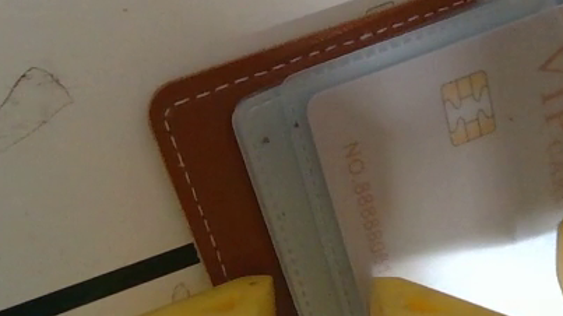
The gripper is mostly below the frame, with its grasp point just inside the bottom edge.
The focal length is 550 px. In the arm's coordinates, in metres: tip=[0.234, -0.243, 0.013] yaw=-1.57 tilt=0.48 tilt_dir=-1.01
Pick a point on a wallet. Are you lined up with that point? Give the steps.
Wallet: pixel (193, 108)
Going straight down, the gripper lands at: (321, 302)
Offset right in the image ≈ -0.019 m
Offset up in the image ≈ 0.035 m
Image right, in the arm's axes = (cos(yaw), sin(yaw)) = (cos(-1.57), sin(-1.57)) = (0.001, -1.000)
Image up, in the arm's axes = (-sin(yaw), cos(yaw)) = (1.000, 0.001)
Move = offset right × image right + offset up × image up = -0.019 × (0.001, -1.000) + 0.035 × (1.000, 0.001) = (0.035, 0.019) m
Target = tip + move = (0.234, -0.243) + (0.035, 0.019) = (0.269, -0.224) m
Distance to move = √(0.035² + 0.019²) = 0.040 m
Lined up (within 0.02 m)? 0.040 ≥ 0.02, so no
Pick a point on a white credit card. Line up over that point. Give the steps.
White credit card: pixel (460, 150)
Going straight down, the gripper lands at: (321, 302)
Offset right in the image ≈ 0.023 m
Offset up in the image ≈ 0.026 m
Image right, in the arm's axes = (cos(yaw), sin(yaw)) = (cos(-1.57), sin(-1.57)) = (0.001, -1.000)
Image up, in the arm's axes = (-sin(yaw), cos(yaw)) = (1.000, 0.001)
Move = offset right × image right + offset up × image up = 0.023 × (0.001, -1.000) + 0.026 × (1.000, 0.001) = (0.026, -0.023) m
Target = tip + move = (0.234, -0.243) + (0.026, -0.023) = (0.260, -0.266) m
Distance to move = √(0.026² + (-0.023)²) = 0.035 m
Lined up to begin with (within 0.02 m)? 0.035 ≥ 0.02, so no
